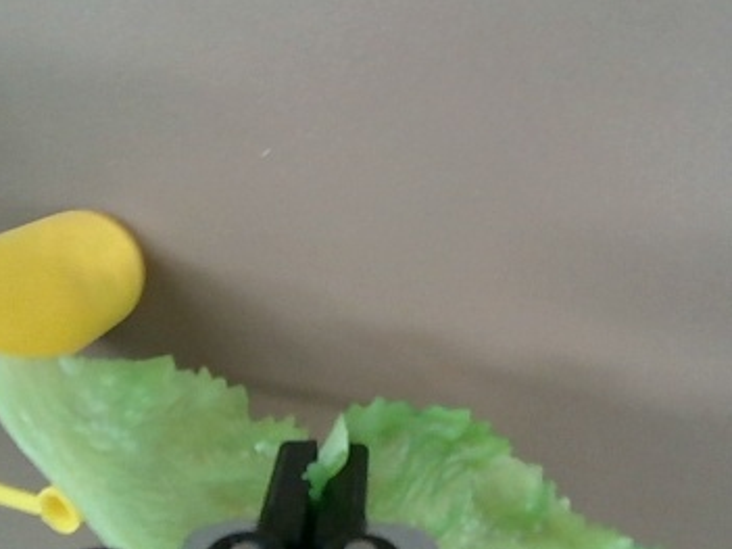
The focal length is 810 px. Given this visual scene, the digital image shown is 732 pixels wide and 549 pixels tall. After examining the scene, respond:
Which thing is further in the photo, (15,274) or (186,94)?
(186,94)

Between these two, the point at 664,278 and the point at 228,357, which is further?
the point at 228,357

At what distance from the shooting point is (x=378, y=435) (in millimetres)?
165

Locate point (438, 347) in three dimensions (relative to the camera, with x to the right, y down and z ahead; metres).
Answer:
(0.026, 0.026, 0.295)

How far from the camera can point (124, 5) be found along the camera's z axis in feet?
0.935

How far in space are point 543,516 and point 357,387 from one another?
5.67 inches

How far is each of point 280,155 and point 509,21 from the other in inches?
3.65

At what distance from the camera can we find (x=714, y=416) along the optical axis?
0.286 metres

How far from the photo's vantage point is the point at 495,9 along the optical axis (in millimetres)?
264

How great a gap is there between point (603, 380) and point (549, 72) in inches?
4.33

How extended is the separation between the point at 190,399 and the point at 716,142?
7.55 inches

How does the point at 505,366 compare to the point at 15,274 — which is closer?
the point at 15,274

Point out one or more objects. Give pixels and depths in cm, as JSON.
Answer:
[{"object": "leaf", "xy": [484, 489], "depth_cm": 16.6}]

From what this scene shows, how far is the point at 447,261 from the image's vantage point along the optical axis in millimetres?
287

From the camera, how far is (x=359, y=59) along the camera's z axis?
276 mm

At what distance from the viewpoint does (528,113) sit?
0.270 metres

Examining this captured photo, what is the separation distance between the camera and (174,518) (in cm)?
15.7

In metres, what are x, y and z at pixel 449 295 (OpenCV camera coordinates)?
(0.030, 0.007, 0.290)
